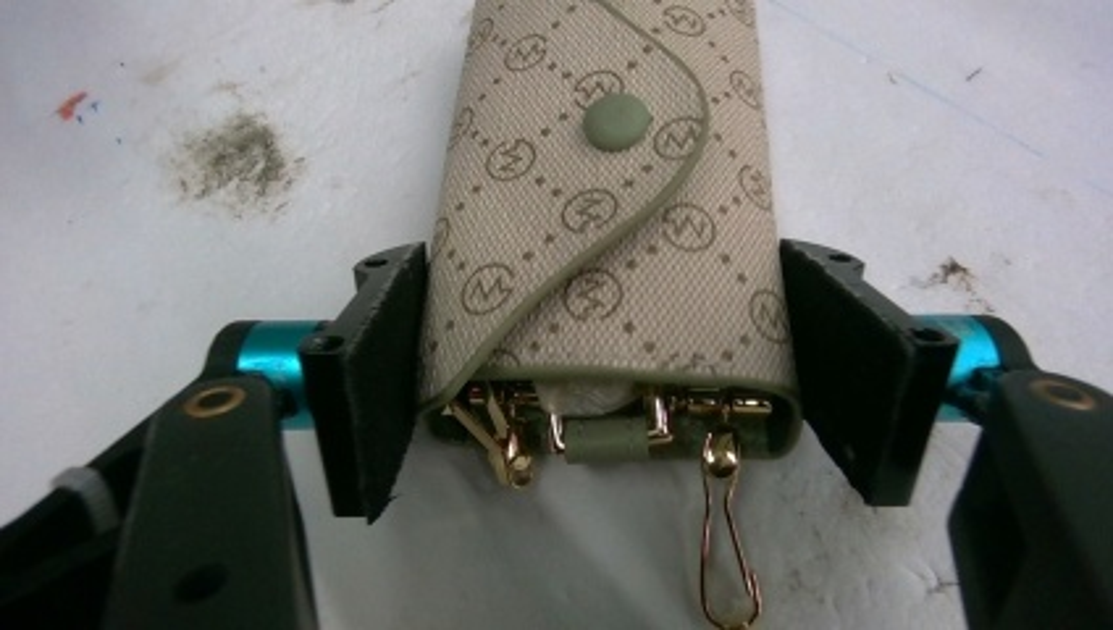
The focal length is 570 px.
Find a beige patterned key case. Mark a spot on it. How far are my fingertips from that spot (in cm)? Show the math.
Where the fingertips would meet: pixel (600, 347), depth ≈ 11.2 cm
Beige patterned key case: pixel (605, 276), depth ≈ 8.1 cm
Forward = object depth - fingertip depth = 8.1 - 11.2 = -3.1 cm
Right of the fingertips ≈ -0.2 cm
Down from the fingertips ≈ -1.2 cm
Distance = √(forward² + right² + down²) = √((-3.1)² + (-0.2)² + (-1.2)²) = 3.3 cm
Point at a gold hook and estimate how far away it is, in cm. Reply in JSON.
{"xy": [720, 465], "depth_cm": 8.4}
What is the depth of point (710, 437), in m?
0.083
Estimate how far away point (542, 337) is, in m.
0.079
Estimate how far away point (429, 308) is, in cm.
8.7
